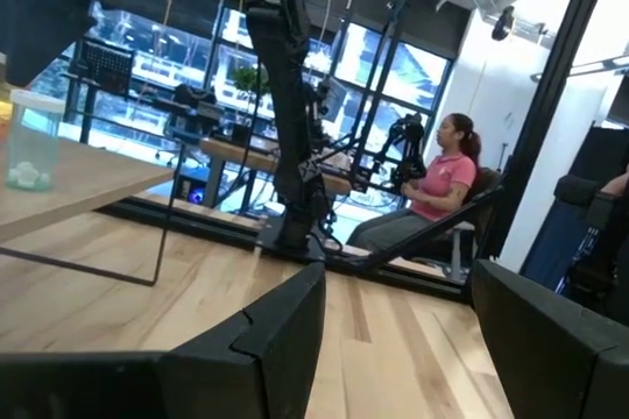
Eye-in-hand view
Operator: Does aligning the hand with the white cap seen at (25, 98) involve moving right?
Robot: no
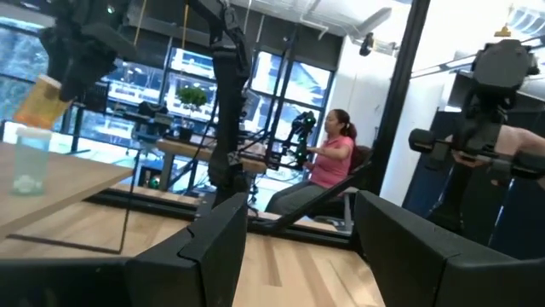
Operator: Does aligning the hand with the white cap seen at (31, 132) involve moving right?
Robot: no
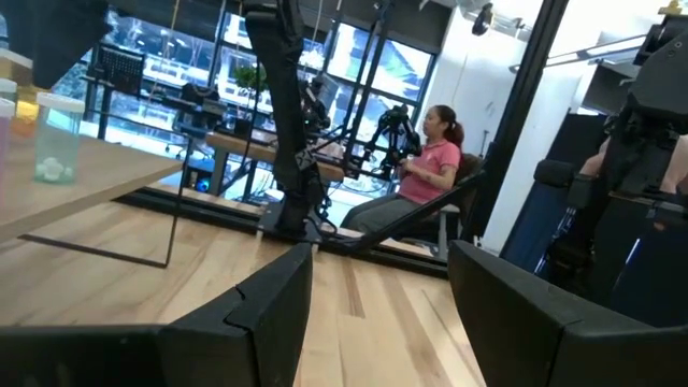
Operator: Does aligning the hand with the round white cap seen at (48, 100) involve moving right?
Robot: no
